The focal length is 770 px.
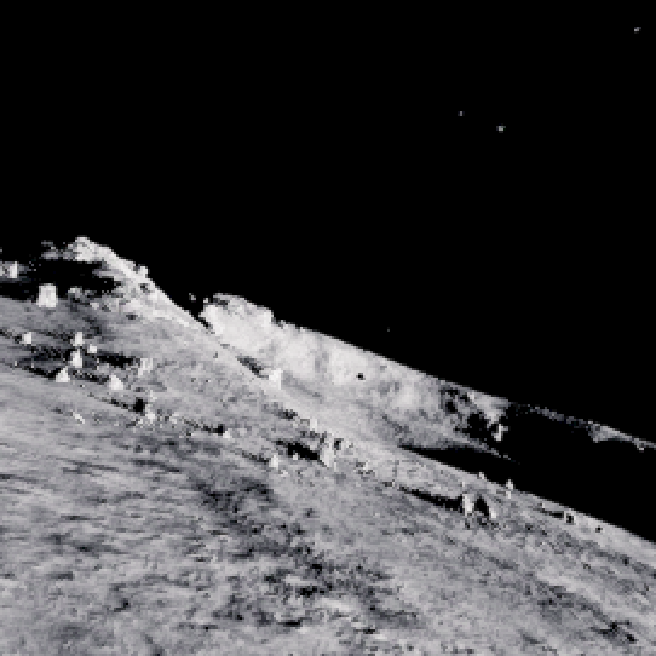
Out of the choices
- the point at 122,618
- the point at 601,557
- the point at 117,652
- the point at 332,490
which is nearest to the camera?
the point at 117,652

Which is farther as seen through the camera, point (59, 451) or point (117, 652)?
point (59, 451)

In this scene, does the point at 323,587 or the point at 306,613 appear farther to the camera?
the point at 323,587

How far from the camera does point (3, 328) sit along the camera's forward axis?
72.1 meters

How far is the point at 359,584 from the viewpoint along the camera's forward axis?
888 inches

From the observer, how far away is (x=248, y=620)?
1463cm

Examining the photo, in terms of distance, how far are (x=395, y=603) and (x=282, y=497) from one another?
1410cm

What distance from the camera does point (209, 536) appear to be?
68.8 ft

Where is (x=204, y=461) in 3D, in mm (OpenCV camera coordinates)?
(-6264, 6393, 38340)

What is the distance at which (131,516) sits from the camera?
770 inches

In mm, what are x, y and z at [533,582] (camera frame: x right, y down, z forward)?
(8932, 11239, 37805)

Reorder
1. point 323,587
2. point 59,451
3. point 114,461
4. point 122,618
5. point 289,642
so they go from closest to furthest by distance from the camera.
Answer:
point 122,618
point 289,642
point 323,587
point 59,451
point 114,461

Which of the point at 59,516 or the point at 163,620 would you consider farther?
the point at 59,516

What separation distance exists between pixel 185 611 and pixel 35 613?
3.61 m

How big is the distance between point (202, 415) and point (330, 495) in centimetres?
2050

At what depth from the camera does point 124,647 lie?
1073cm

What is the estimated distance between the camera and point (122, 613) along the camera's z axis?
12084 mm

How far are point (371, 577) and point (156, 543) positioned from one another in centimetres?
865

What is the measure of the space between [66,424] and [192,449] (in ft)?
29.3

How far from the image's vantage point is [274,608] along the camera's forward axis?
53.4 feet

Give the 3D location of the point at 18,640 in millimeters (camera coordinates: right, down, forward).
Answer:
(-3729, 3675, 9297)

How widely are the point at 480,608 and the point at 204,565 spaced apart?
11.6 m

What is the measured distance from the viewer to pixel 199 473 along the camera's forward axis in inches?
1320
